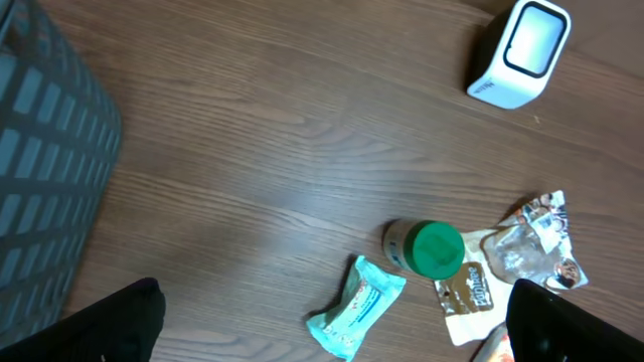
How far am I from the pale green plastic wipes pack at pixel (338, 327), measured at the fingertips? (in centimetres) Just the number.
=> 32.2
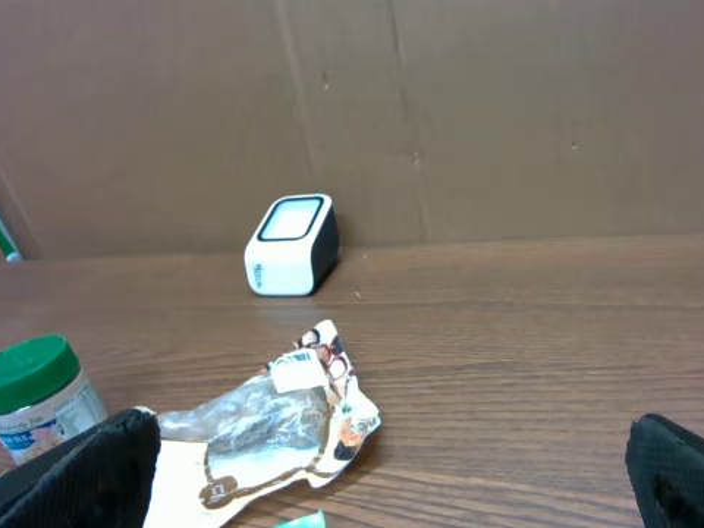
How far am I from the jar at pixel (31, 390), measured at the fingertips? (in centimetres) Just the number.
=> 36.7
